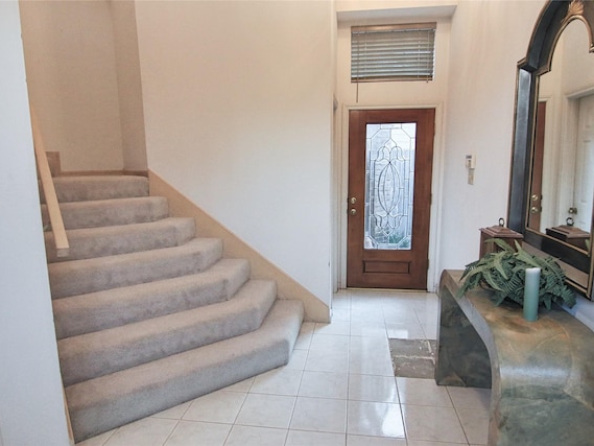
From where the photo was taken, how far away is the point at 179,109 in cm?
327

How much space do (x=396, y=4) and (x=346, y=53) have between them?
2.08ft

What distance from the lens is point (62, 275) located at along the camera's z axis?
2.34m

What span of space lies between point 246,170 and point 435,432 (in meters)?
2.37

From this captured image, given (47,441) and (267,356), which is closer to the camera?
(47,441)

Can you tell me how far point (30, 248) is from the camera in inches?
64.9

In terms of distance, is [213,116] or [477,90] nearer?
[477,90]

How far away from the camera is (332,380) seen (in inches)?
95.5

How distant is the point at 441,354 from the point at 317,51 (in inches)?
97.5

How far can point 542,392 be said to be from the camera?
1231mm

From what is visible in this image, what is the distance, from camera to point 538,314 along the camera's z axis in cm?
147

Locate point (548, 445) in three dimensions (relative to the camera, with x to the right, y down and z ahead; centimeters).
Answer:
(85, 76, 124)

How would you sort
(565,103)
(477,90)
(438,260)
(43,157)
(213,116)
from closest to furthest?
(565,103)
(43,157)
(477,90)
(213,116)
(438,260)

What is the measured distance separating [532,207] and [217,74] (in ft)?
8.53

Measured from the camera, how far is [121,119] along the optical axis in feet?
12.7

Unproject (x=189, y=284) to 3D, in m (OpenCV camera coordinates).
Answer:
(-0.76, 0.44, 2.63)

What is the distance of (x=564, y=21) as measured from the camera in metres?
1.61

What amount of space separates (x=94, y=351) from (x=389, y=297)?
285cm

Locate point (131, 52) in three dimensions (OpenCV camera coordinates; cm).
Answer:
(-151, -155, 340)

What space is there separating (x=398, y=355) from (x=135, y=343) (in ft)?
5.92

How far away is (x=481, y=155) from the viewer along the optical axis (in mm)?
2635

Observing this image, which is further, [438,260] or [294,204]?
[438,260]

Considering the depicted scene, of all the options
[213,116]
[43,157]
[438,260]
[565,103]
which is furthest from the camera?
[438,260]
